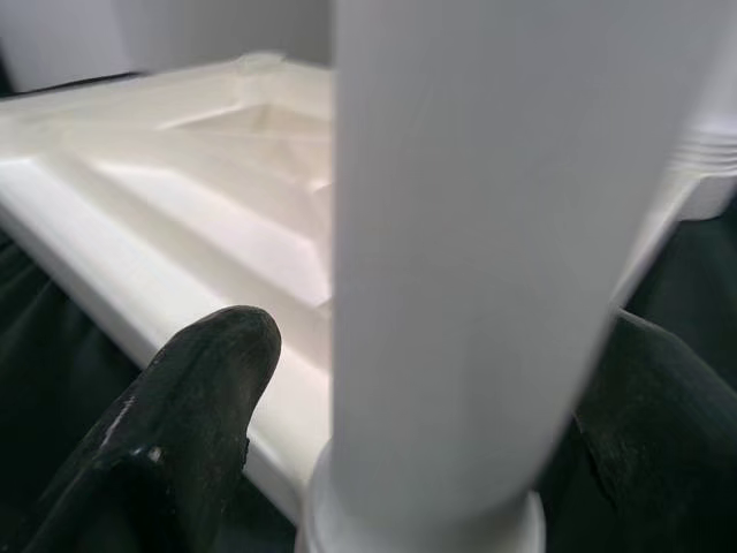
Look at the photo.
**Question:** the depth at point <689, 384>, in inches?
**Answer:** Somewhere near 2.6 inches.

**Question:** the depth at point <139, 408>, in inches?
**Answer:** Somewhere near 2.4 inches.

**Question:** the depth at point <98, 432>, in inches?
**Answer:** Somewhere near 2.4 inches.

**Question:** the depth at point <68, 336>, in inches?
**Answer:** Somewhere near 7.8 inches.

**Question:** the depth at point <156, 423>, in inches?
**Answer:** Somewhere near 2.3 inches.

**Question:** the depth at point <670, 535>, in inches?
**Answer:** Somewhere near 2.5 inches.

